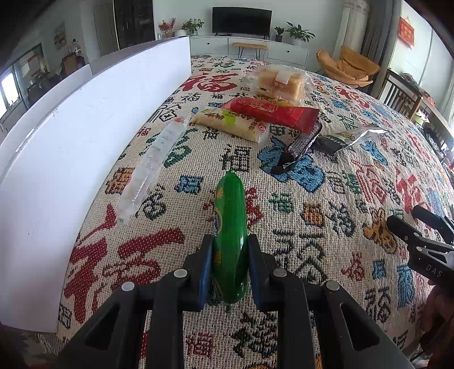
Suppose the planner mirrors the frame horizontally. Which side, right or left, holds the patterned woven cloth seen at (320, 215)?
Left
To hold on to the part of the patterned woven cloth seen at (320, 215) with a single half-width crop, which side should I cut away, right or left?
Left
